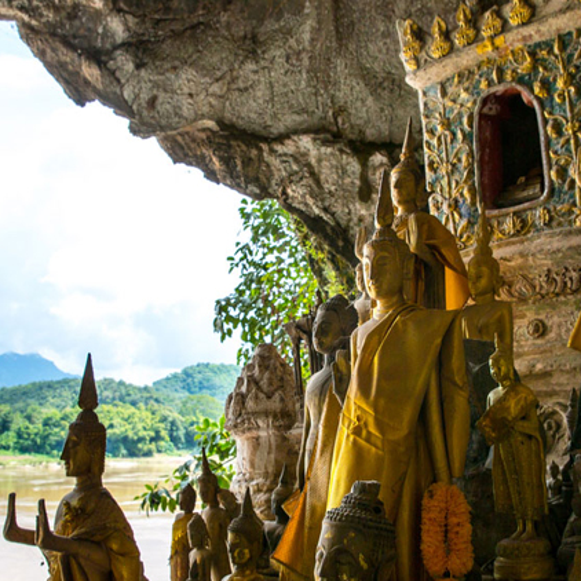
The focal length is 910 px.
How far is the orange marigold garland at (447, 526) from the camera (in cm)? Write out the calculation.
Endpoints: (447, 483), (447, 580)
Real size ≈ 35.6 cm
Size in pixels = 580 - 483 = 97 px
Depth = focal length × real size / size in pixels = 910 × 35.6 / 97 = 334.0 cm
